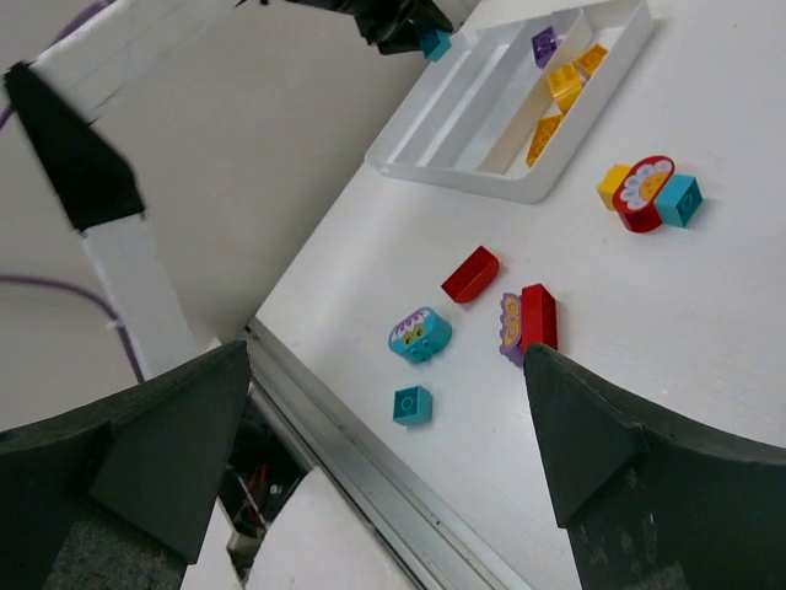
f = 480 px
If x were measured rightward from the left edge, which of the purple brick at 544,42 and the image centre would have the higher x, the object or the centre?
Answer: the object
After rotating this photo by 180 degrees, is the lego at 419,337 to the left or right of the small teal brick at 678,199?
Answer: right
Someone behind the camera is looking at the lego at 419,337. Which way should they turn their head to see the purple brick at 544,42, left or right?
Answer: right
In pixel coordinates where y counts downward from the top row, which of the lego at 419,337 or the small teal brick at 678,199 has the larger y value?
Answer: the lego
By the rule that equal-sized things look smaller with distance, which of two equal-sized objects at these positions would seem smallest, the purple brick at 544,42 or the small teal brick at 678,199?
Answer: the purple brick
